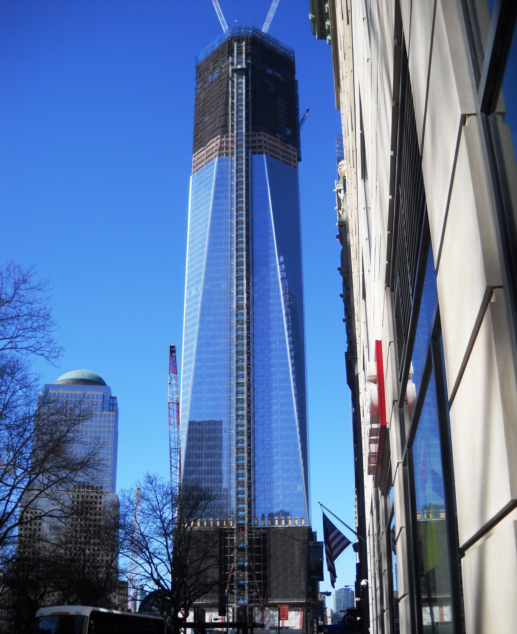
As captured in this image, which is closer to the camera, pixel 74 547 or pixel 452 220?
pixel 452 220

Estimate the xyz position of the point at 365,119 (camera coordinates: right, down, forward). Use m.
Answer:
(1.81, -3.34, 12.09)

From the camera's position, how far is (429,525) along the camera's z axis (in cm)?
672

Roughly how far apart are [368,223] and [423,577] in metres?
8.36

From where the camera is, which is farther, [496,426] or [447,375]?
[447,375]

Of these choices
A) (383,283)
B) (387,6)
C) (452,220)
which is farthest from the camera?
(383,283)

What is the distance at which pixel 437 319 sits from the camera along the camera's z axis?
17.3 feet

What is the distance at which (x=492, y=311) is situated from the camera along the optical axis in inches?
108

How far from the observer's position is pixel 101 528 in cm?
5322

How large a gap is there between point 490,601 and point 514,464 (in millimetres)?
911

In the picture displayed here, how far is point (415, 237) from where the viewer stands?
20.0 ft

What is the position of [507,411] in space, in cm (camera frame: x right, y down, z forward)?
(92, 35, 263)

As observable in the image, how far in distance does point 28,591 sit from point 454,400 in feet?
202

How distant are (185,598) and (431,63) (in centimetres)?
6788

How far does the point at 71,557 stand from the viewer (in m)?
36.3

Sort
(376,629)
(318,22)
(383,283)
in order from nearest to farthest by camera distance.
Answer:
1. (383,283)
2. (376,629)
3. (318,22)

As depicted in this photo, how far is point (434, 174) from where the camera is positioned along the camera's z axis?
391 centimetres

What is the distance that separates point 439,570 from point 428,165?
3699 mm

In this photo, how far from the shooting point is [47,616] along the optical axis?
2959cm

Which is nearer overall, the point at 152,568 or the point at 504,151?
the point at 504,151

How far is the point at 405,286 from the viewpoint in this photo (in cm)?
757

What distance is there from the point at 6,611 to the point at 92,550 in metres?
13.6

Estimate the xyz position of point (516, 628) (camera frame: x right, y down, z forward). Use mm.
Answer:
(958, 1156, 2656)
